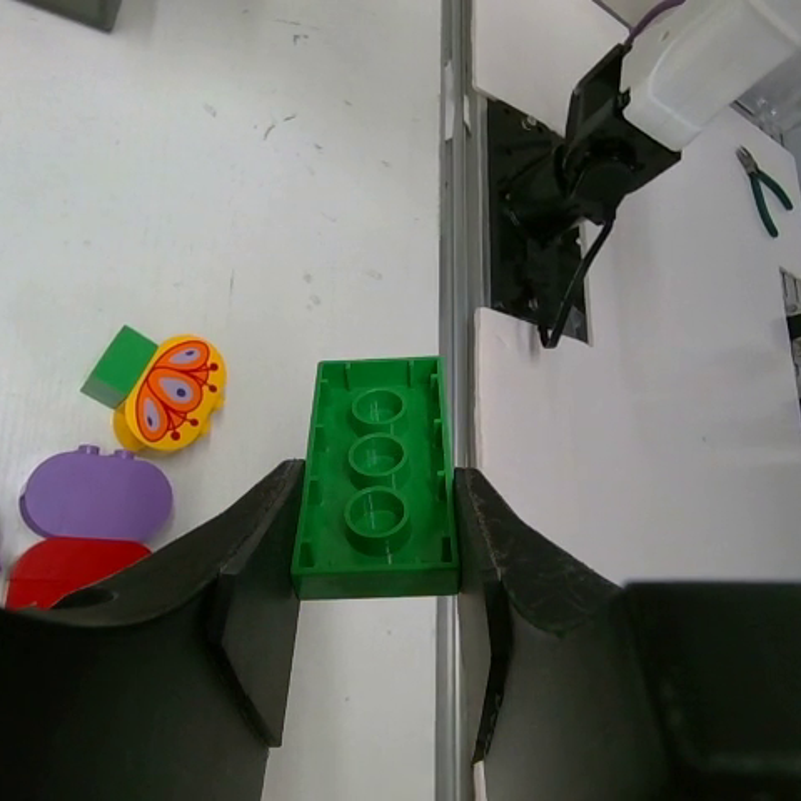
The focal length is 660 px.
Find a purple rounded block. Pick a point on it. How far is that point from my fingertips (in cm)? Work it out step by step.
Where the fingertips would meet: pixel (381, 480), depth ≈ 14.9 cm
Purple rounded block: pixel (85, 493), depth ≈ 29.7 cm
Forward = object depth - fingertip depth = 29.7 - 14.9 = 14.8 cm
Right of the fingertips ≈ -14.0 cm
Down from the fingertips ≈ 2.3 cm
Straight-line distance = sqrt(forward^2 + right^2 + down^2) = sqrt(14.8^2 + (-14.0)^2 + 2.3^2) = 20.5 cm
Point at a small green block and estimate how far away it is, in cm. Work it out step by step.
Position in the image: (114, 376)
Opposite edges: (99, 401), (140, 334)
Size in the image = sqrt((140 - 99)^2 + (401 - 334)^2) = 79 px
Real size ≈ 4.0 cm
Distance = focal length * real size / size in the image = 660 * 4.0 / 79 = 33.4 cm
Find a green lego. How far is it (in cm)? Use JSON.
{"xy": [374, 538], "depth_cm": 12.9}
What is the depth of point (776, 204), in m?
0.861
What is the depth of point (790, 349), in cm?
79.7
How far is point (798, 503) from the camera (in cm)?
72.8
